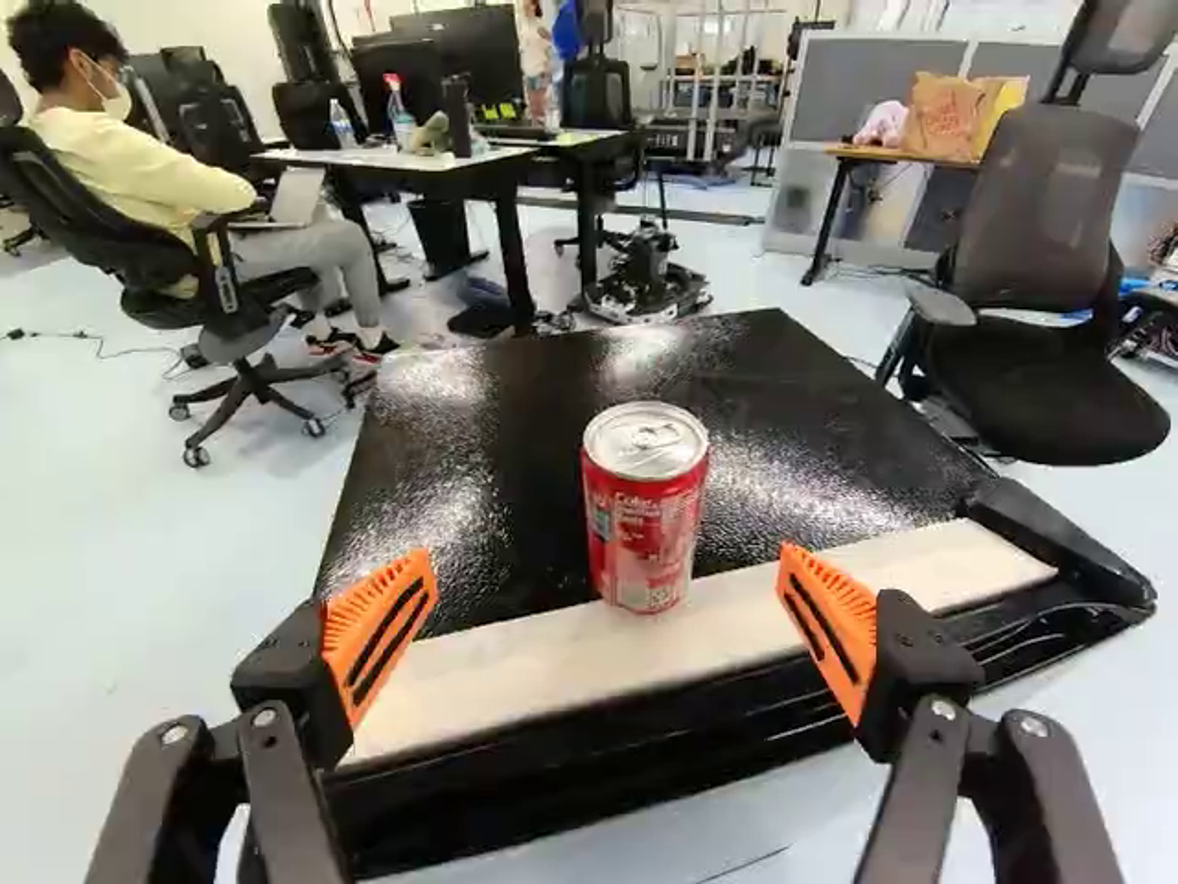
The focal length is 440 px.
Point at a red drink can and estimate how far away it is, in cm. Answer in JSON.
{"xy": [643, 509], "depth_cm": 18.3}
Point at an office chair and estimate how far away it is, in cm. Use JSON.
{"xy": [1040, 277], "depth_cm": 108.8}
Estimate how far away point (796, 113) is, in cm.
264.0
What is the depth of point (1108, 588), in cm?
24.1
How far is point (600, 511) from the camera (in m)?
0.195
